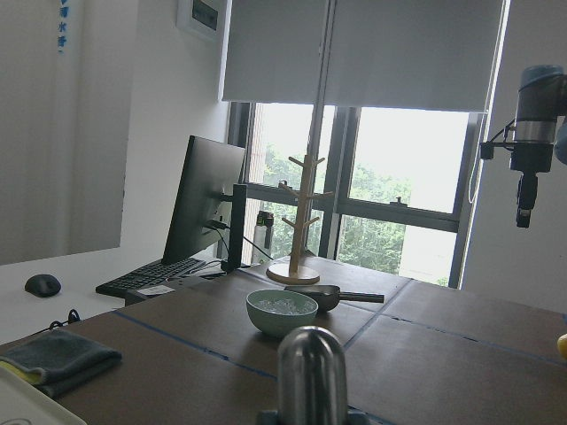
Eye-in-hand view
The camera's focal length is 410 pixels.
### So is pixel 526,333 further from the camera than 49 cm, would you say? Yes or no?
yes

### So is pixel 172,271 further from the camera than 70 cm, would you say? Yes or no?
yes

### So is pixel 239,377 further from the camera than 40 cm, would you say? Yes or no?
yes

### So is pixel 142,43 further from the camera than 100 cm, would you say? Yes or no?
yes

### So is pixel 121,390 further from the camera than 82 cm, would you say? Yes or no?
no

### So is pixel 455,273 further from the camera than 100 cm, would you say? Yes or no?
yes

